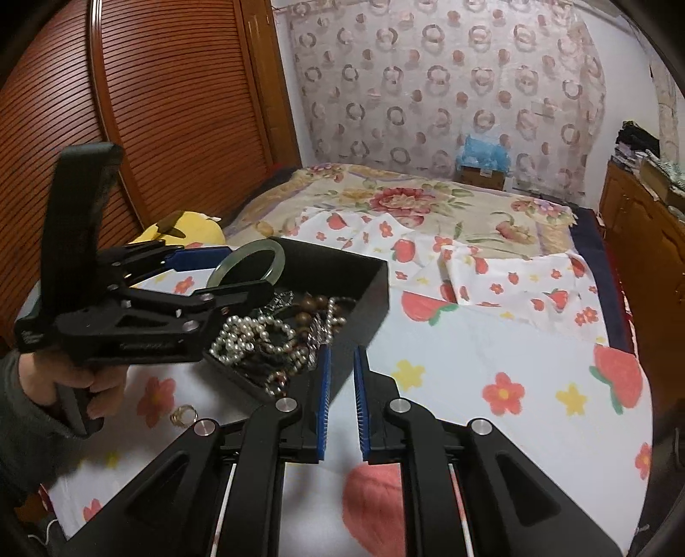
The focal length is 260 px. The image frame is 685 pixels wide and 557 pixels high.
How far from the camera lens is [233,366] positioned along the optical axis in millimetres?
208

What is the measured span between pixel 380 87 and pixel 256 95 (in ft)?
3.325

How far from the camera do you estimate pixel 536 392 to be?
0.148 meters

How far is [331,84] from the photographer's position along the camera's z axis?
1.581 metres

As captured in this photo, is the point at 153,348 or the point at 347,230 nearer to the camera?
the point at 153,348

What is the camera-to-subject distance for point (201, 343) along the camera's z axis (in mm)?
111

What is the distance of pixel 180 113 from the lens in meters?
0.684

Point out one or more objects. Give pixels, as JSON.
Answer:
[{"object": "gold ring", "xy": [184, 414]}]

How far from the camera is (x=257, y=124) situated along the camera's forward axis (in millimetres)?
1036

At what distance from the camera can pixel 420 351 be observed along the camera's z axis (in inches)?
7.83

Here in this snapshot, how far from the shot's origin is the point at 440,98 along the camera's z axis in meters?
1.359

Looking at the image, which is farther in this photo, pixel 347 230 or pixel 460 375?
pixel 347 230

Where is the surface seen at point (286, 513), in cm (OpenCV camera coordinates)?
(-3.5, 14.3, 12.1)

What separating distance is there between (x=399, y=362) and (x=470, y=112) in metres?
1.892

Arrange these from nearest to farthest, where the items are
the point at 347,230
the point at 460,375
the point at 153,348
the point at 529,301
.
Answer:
1. the point at 153,348
2. the point at 460,375
3. the point at 529,301
4. the point at 347,230

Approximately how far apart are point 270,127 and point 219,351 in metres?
1.255

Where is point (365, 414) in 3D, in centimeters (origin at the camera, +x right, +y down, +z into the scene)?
(0.8, 4.1, 7.8)

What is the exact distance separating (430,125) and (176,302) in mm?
1970
